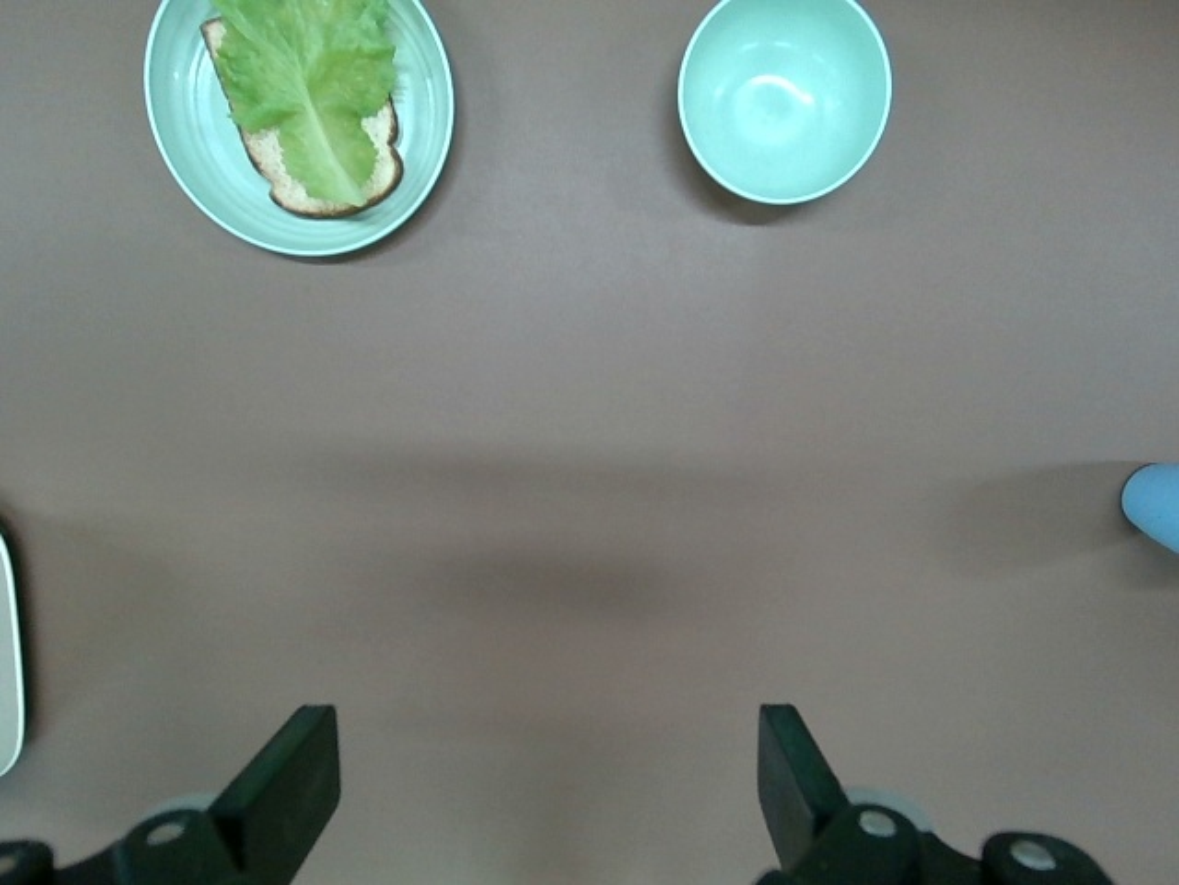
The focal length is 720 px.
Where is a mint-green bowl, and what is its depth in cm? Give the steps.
Position in the image: (783, 96)
Opposite edges: (677, 103), (890, 103)
Size in pixels = 890 − 677 = 213 px
Real size ≈ 13.6 cm
Distance from the camera = focal length × real size / size in pixels = 720 × 13.6 / 213 = 46.0 cm
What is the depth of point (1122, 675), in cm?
59.4
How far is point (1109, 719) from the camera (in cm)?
60.1
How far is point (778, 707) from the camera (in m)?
0.145
